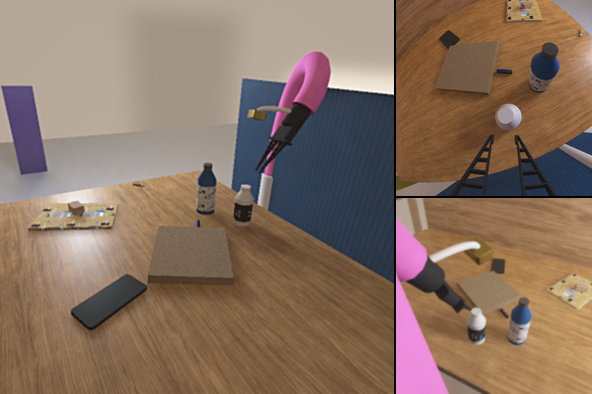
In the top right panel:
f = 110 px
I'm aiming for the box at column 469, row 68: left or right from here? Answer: left
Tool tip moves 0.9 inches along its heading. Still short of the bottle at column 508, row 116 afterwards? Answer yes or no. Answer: yes
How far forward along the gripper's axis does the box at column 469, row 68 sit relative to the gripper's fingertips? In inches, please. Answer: 10.0 inches
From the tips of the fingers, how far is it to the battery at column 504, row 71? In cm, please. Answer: 24.3 centimetres
